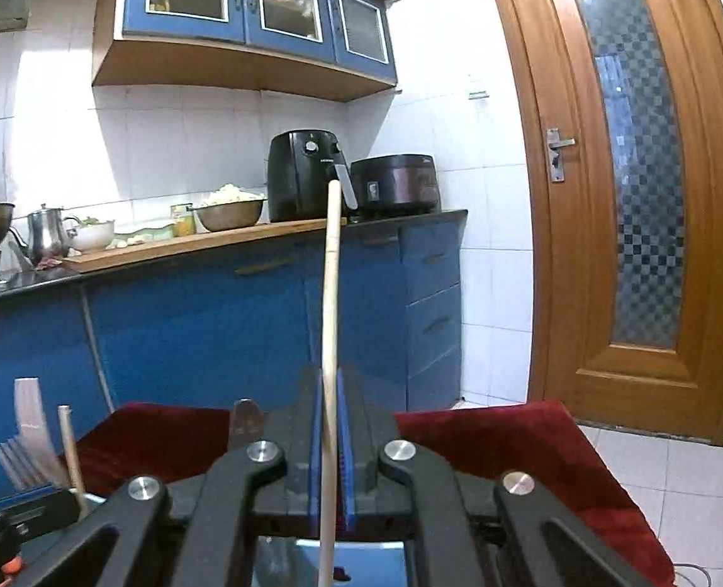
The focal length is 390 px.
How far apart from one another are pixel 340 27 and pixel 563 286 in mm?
1194

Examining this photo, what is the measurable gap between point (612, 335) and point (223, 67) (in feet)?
5.059

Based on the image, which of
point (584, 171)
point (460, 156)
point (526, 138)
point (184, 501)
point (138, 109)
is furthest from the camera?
point (460, 156)

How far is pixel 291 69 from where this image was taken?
1108 mm

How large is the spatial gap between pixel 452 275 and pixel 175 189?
3.302 feet

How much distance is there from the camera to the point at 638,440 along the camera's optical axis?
104.0 cm

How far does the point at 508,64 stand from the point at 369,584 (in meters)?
1.455

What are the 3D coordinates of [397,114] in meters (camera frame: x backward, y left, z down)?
(-1.467, -0.160, -0.731)

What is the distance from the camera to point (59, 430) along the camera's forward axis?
470mm

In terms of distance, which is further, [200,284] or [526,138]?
[526,138]

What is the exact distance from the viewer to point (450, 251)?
4.519ft

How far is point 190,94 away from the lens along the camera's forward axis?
107.1 cm

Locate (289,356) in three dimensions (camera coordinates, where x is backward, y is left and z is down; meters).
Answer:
(-0.849, 0.161, 0.142)

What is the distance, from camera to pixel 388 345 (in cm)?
113.3

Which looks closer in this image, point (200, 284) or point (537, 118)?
point (200, 284)

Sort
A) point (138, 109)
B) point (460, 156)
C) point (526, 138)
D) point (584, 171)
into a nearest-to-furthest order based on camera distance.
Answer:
1. point (138, 109)
2. point (584, 171)
3. point (526, 138)
4. point (460, 156)

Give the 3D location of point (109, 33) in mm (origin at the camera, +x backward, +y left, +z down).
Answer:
(-647, 618, -654)

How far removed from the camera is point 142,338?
59.0cm

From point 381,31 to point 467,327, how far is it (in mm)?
1255

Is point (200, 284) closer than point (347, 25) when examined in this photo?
Yes

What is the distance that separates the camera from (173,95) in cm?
102.7

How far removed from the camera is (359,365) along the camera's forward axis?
103.9cm

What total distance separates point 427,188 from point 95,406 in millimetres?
1190
